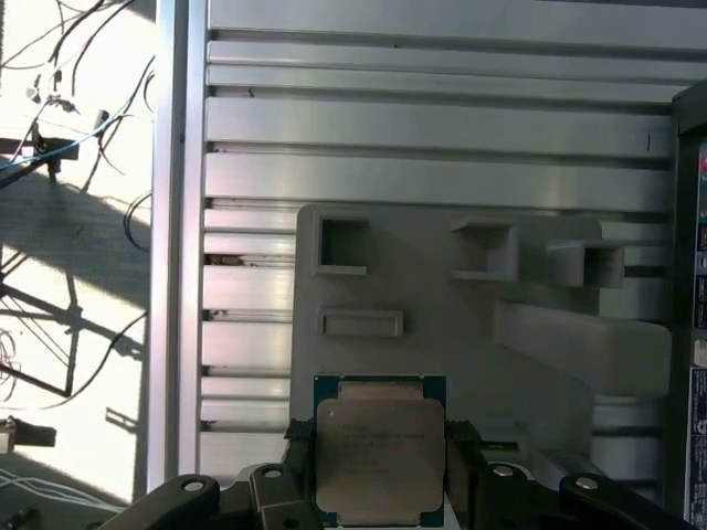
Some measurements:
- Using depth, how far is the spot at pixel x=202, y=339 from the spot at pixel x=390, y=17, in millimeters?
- 266 millimeters
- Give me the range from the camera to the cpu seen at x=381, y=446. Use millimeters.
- 139 millimeters
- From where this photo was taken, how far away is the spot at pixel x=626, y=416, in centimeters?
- 32.1 centimeters
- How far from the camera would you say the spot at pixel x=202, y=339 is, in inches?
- 12.2 inches
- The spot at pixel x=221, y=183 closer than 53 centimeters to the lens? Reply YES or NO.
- YES
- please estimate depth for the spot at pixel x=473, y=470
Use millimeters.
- 114 millimeters
